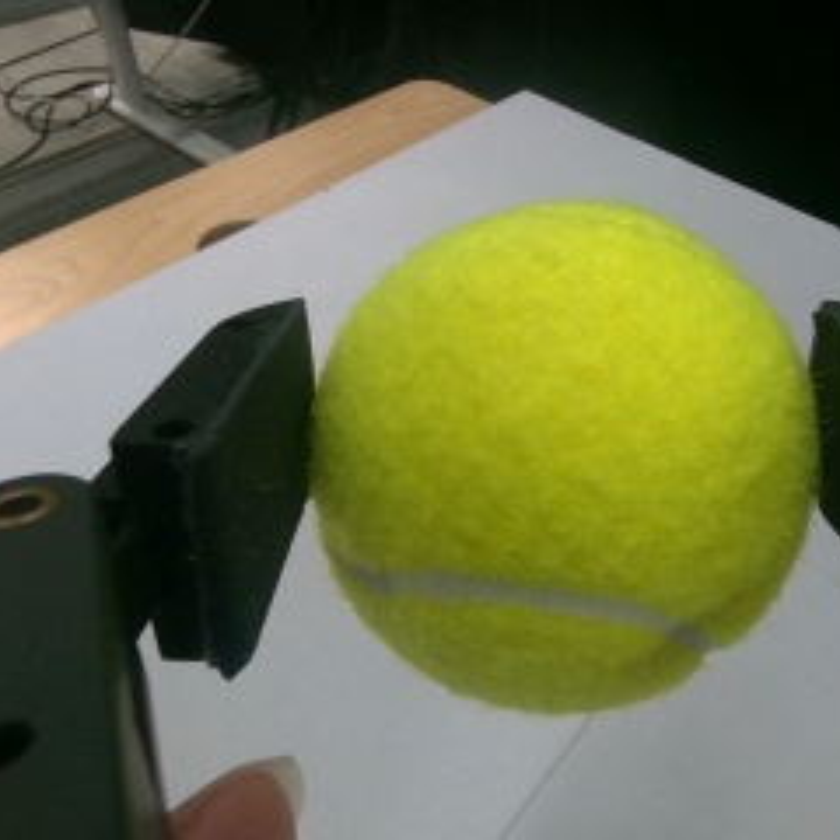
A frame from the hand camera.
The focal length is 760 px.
How wide does the yellow-green tennis ball at pixel column 565, row 463 measure? Use a full sentence.
=> A gripper closing on the yellow-green tennis ball at pixel column 565, row 463 needs an opening of about 5.5 cm.
